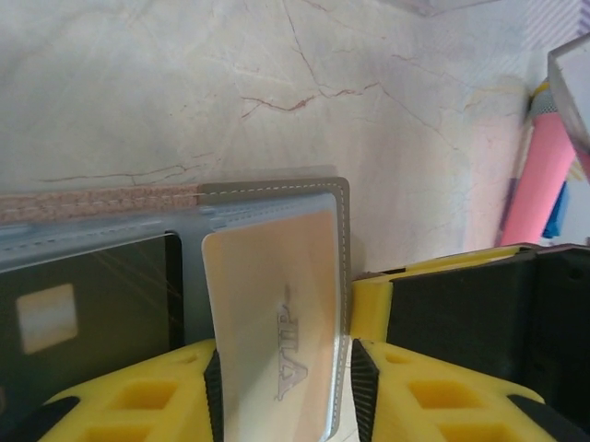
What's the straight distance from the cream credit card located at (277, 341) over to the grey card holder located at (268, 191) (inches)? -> 1.7
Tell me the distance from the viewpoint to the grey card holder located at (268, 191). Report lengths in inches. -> 4.4
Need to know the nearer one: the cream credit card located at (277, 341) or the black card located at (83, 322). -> black card
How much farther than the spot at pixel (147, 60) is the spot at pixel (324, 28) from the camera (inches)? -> 1.5
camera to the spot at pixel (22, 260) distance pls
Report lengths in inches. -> 2.6
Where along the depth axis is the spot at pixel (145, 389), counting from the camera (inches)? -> 2.7
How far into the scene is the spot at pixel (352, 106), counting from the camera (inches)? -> 5.3
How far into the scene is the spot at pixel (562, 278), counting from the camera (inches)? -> 3.4
